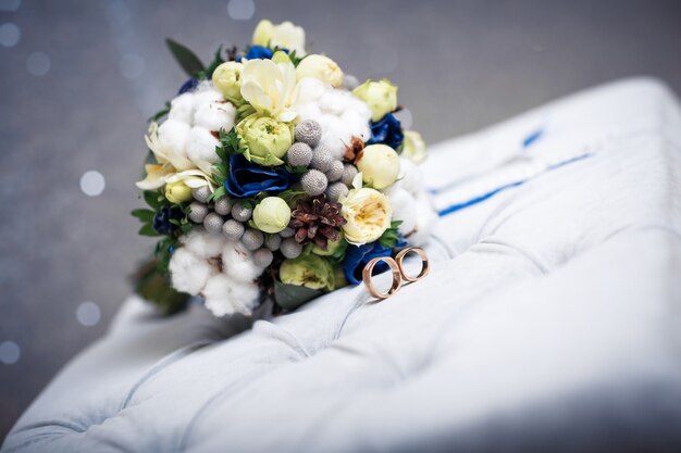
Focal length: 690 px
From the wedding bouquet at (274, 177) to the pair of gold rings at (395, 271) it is 8.3 cm.
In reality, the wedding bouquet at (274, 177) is 17.2 cm wide.
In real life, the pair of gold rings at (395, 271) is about 3.7 cm long.
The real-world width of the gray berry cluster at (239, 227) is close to 6.5 cm.
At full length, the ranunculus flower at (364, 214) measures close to 3.9 cm.
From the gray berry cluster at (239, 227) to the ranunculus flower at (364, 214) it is 6.9 cm.
